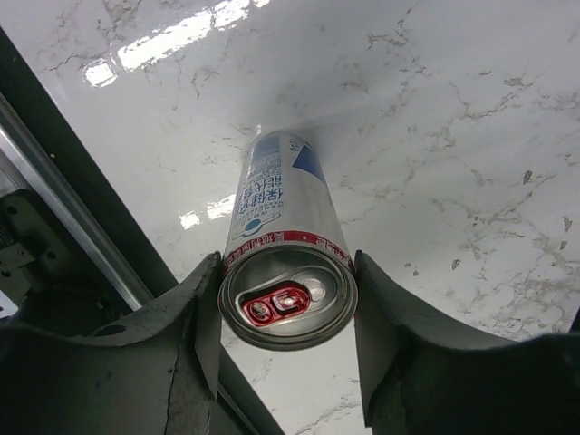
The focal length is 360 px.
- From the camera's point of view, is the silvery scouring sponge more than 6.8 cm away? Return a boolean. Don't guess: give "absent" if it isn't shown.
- absent
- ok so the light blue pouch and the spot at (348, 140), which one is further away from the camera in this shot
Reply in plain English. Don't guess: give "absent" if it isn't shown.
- absent
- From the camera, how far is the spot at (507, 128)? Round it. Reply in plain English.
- The spot at (507, 128) sits about 24 cm away.
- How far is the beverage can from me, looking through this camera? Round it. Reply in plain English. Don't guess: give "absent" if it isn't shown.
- 12 cm.
